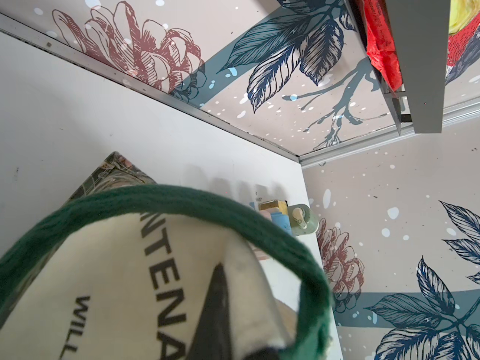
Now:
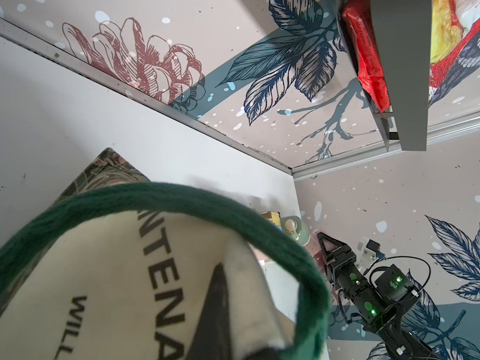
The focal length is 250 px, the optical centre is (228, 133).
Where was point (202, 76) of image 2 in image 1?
[202, 62]
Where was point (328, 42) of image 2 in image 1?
[334, 21]
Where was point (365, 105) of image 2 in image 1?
[375, 87]
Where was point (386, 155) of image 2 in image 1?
[398, 140]
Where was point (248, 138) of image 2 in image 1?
[253, 126]
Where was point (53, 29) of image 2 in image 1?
[43, 16]
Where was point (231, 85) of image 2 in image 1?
[233, 71]
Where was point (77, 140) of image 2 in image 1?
[73, 131]
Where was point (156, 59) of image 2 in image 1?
[152, 45]
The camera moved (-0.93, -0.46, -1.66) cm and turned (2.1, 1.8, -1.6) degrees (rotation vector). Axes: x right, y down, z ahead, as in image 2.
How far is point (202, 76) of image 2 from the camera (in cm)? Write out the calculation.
In image 1: (202, 62)
Lens distortion: small, but non-square pixels can throw off triangulation
Depth ≈ 47.1 cm
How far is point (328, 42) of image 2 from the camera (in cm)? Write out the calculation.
In image 1: (334, 21)
Lens distortion: small, but non-square pixels can throw off triangulation
Depth ≈ 44.3 cm
